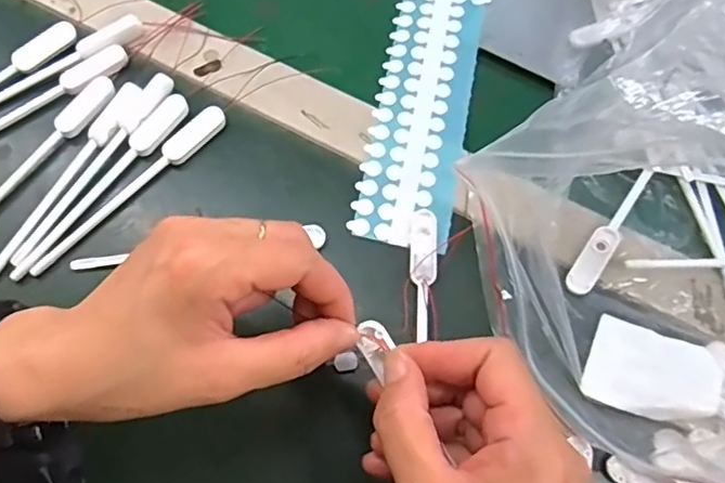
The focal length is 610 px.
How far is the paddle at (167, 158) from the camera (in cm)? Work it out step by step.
Edge pixels: (36, 278), (220, 107)
Actual size ≈ 15.1 cm
Size in the image = √((220 − 36)² + (278 − 107)²) = 251 px
Depth = focal length × actual size ÷ size in the image = 610 × 15.1 ÷ 251 = 36.7 cm
